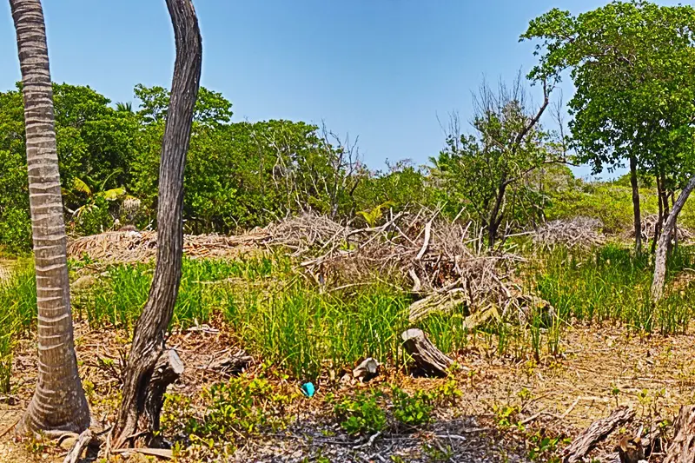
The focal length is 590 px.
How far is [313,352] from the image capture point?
174 inches

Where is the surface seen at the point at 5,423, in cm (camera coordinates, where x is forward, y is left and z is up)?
(356, 206, -116)

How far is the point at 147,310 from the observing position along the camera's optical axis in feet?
9.68

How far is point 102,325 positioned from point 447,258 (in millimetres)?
3716

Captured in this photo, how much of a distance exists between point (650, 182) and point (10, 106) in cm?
1569

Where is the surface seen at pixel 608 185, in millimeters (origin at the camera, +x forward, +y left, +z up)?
(20141, -8920, 1573)

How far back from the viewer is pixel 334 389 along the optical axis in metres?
4.32

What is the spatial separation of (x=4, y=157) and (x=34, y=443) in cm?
1372

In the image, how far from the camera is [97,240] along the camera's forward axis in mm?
12172

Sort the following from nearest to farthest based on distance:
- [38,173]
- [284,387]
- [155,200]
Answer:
[38,173]
[284,387]
[155,200]

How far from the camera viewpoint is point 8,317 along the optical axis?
5051mm

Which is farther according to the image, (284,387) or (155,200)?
(155,200)

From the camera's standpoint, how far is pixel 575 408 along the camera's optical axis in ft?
13.1

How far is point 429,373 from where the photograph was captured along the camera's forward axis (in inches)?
182

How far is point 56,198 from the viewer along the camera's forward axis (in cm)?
321

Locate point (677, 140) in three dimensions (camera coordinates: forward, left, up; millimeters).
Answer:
(8453, -4728, 1308)

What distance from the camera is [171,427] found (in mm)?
3514

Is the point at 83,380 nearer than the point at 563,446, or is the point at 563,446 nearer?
the point at 563,446

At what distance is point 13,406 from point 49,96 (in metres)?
2.06

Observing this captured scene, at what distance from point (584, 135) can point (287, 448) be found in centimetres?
798

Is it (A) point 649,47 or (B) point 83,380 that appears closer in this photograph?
(B) point 83,380

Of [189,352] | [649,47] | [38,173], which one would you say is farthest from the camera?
[649,47]

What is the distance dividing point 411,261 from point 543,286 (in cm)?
155
